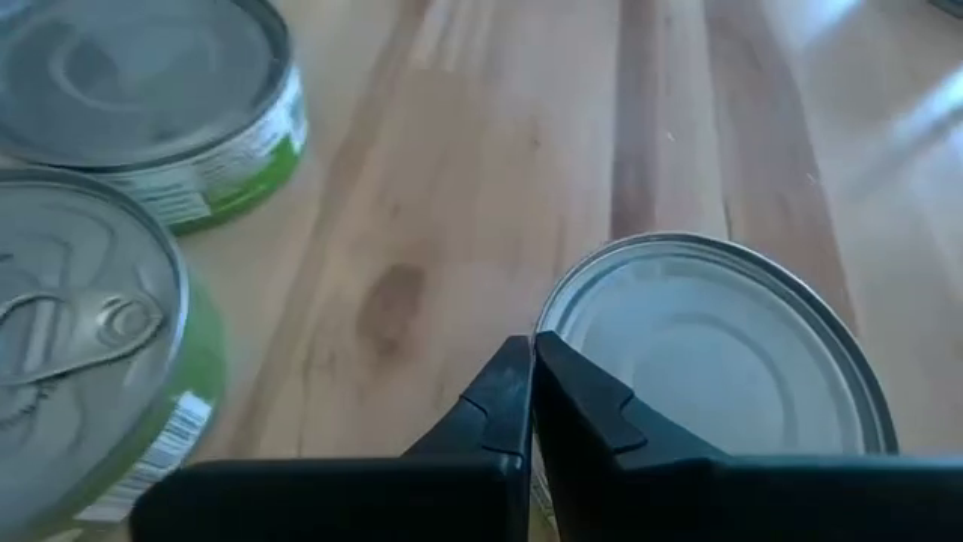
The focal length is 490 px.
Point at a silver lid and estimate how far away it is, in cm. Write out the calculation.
Pixel: (689, 316)
Opposite edges: (593, 254), (884, 449)
Size in the image = sqrt((884 - 593)^2 + (449 - 254)^2) = 350 px
Actual size: about 8.5 cm
Depth = focal length * actual size / size in the image = 490 * 8.5 / 350 = 11.9 cm
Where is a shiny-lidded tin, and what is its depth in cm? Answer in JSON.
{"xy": [112, 333], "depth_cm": 9.9}
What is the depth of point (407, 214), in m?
0.158
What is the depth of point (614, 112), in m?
0.194
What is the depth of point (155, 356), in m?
0.098
